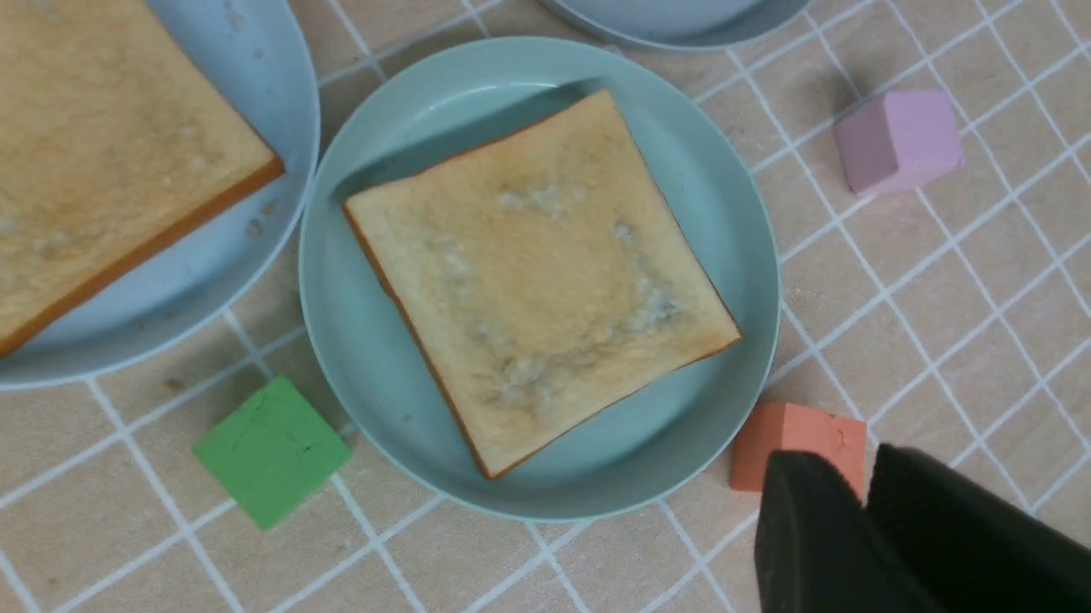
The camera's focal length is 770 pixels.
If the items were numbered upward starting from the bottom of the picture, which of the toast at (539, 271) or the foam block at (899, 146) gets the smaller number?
the toast
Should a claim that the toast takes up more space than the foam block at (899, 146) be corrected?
no
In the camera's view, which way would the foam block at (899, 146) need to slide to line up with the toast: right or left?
left
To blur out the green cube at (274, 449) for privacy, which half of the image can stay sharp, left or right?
right
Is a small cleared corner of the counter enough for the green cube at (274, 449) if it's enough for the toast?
yes
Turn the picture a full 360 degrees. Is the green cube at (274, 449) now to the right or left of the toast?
left
